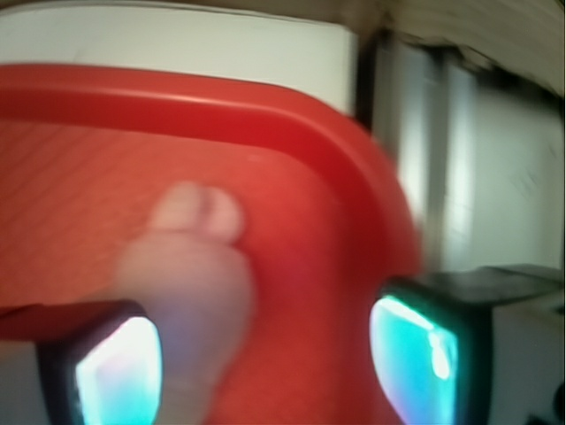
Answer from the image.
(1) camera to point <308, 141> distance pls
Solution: Maybe 10 cm.
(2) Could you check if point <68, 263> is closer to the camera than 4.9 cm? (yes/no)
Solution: no
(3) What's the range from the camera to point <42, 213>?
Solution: Estimated at 11 cm.
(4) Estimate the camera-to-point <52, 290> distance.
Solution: Maybe 11 cm.
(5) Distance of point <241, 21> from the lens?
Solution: Approximately 12 cm.
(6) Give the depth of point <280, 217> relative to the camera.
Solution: Its depth is about 11 cm.
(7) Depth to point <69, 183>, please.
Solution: Maybe 11 cm.
